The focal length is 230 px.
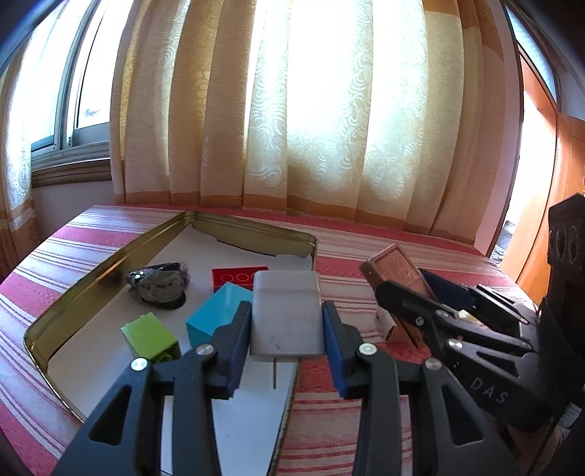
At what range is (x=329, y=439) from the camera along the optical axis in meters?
0.12

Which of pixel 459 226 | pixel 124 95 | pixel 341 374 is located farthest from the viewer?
pixel 459 226

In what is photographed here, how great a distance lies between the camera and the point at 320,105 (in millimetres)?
378

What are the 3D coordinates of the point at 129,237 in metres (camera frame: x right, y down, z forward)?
(-0.261, -0.022, 0.306)

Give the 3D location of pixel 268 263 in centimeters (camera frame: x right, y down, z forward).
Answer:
(-2.3, 1.7, 29.9)

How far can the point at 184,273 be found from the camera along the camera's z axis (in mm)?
211

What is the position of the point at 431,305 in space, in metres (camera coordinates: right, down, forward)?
(0.081, 0.030, 0.102)

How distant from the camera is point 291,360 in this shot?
0.10 meters

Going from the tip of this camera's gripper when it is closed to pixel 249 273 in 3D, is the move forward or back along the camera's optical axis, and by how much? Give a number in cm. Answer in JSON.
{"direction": "forward", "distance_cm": 10.5}

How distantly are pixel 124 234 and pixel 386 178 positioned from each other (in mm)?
549

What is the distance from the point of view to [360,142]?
39.9 cm

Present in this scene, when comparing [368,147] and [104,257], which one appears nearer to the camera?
[104,257]

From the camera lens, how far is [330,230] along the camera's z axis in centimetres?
45.2

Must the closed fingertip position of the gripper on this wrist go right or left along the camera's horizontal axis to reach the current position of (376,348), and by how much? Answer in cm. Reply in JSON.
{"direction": "right", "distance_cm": 3.6}

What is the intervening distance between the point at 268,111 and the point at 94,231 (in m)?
0.39

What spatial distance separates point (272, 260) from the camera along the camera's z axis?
1.001 feet

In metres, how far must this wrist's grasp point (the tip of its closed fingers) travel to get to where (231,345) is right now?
0.05

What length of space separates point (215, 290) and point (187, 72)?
0.40 metres

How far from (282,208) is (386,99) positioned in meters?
0.34

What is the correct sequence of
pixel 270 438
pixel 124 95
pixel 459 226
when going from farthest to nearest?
pixel 459 226, pixel 124 95, pixel 270 438

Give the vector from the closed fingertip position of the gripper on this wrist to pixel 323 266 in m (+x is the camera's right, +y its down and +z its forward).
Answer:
(0.056, -0.012, 0.199)

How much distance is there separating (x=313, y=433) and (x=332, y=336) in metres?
0.10

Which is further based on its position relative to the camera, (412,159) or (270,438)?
(412,159)

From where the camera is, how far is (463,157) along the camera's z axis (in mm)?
414

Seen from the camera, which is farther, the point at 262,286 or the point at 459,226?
the point at 459,226

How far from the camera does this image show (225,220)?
1.008ft

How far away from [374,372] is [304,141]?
46.1cm
